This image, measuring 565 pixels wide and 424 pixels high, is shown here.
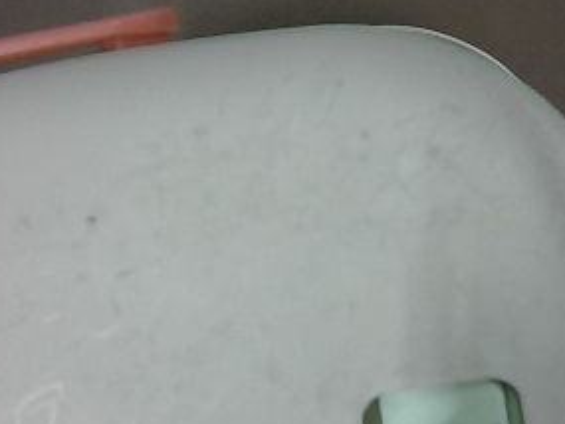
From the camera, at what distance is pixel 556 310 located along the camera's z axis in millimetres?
143

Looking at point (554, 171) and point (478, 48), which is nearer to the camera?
point (554, 171)

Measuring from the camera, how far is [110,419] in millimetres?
159

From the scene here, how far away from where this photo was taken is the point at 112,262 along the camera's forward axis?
154 millimetres

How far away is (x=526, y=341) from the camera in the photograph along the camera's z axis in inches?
5.65

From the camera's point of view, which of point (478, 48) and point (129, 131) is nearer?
point (129, 131)

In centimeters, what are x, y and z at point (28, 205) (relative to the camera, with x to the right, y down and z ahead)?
(-4.1, -0.1, 15.7)

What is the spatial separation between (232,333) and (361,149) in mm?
37

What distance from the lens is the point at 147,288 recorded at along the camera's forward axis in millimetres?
154

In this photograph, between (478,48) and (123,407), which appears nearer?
(123,407)

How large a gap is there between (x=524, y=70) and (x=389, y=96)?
181 mm

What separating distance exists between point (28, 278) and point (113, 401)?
0.025 metres

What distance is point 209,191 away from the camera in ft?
0.491

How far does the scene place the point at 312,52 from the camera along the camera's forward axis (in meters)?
0.153

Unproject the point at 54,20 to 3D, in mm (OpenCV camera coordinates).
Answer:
(-81, -69, 341)

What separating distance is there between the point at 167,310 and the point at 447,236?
0.047 m

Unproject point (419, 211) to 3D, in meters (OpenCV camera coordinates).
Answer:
(0.021, 0.000, 0.142)

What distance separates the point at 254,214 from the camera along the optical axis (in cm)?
14.8

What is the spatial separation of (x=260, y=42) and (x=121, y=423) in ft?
0.224

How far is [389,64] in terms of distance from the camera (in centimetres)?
14.8
